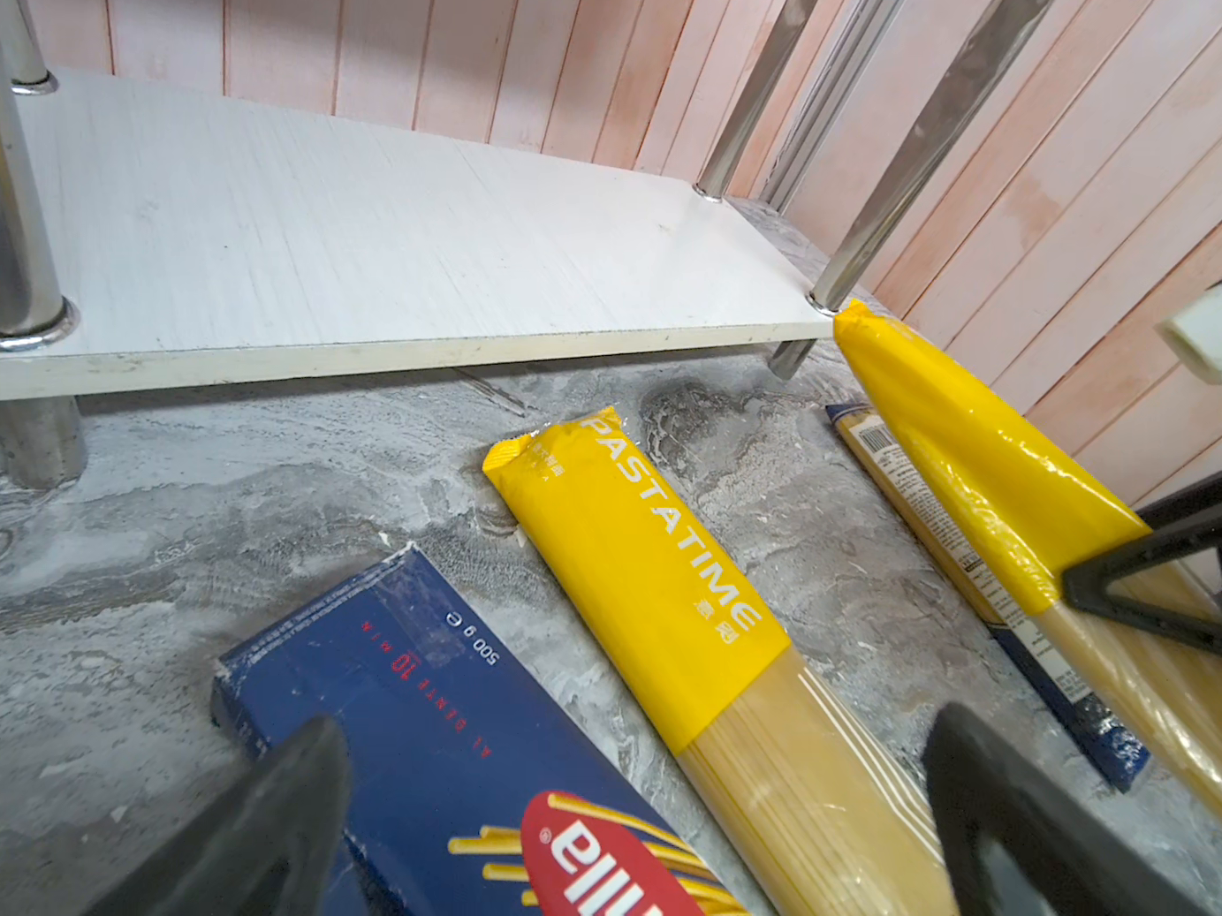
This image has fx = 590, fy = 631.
the yellow PASTATIME bag at pixel [671, 609] measured width = 7.2 centimeters.
the yellow PASTATIME bag at pixel [671, 609] real-world length = 14.6 centimeters.
range to the Spaghetti box at pixel [495, 818] = 16.8 centimeters.
